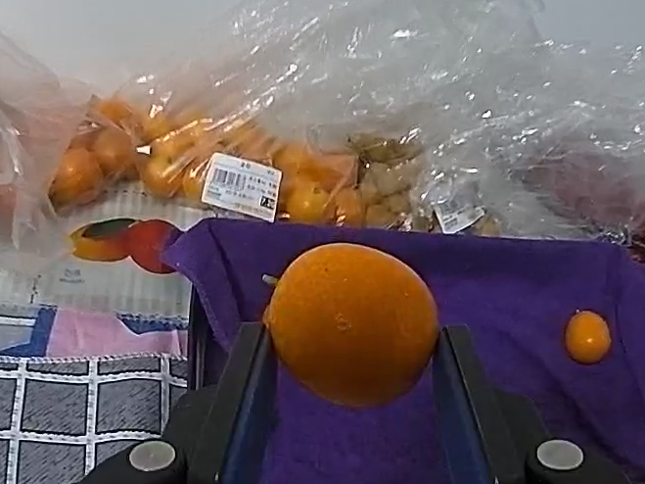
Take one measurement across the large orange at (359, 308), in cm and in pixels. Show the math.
Real size ≈ 2.9 cm
Edge pixels: (317, 394), (387, 254)
Size in the image = √((387 - 317)² + (394 - 254)²) = 157 px
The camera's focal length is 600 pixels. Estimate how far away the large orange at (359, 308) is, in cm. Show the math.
Depth = focal length × real size / size in the image = 600 × 2.9 / 157 = 11.1 cm
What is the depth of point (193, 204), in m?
0.43
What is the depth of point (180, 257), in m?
0.34
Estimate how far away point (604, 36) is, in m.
0.52
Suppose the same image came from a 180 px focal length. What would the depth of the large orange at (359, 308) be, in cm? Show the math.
Depth = focal length × real size / size in the image = 180 × 2.9 / 157 = 3.3 cm
